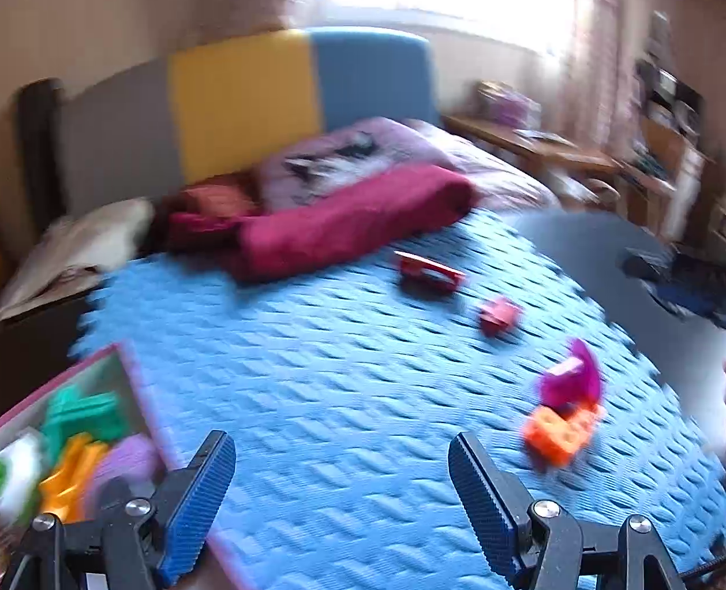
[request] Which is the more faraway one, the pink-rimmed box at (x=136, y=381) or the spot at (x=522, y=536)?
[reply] the pink-rimmed box at (x=136, y=381)
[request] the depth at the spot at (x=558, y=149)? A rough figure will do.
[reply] around 98 cm
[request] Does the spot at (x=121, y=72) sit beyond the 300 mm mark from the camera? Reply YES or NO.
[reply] YES
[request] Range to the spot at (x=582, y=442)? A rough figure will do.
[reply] around 19 cm
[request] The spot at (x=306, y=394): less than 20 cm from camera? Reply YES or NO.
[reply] NO
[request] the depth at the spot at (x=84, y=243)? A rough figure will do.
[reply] around 50 cm
